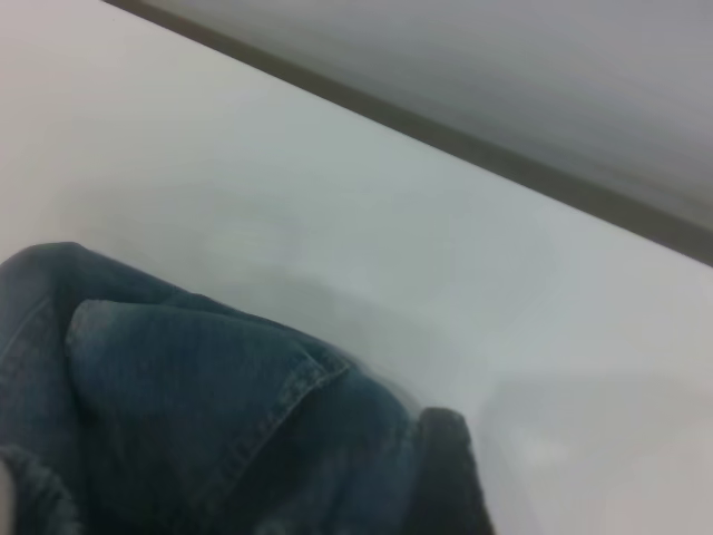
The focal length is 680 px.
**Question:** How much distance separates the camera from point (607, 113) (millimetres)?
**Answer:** 414 millimetres

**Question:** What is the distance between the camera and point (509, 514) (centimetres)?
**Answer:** 35.9 centimetres

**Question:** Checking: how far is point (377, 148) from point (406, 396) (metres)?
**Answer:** 0.160 metres

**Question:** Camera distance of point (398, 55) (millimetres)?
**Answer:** 464 millimetres

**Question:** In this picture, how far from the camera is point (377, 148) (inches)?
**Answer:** 17.2 inches

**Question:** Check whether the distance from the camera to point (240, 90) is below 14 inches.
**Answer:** No

